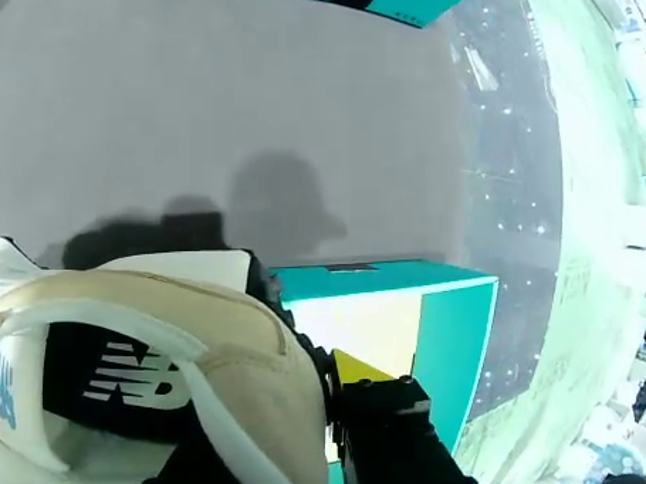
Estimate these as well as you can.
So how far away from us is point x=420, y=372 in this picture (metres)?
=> ~0.428 metres
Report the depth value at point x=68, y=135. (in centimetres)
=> ~26.2 centimetres
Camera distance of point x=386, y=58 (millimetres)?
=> ~391 millimetres
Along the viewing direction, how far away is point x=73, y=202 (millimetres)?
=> ~276 millimetres
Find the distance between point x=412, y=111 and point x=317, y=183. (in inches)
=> ~7.6 inches
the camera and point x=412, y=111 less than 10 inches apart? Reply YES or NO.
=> NO
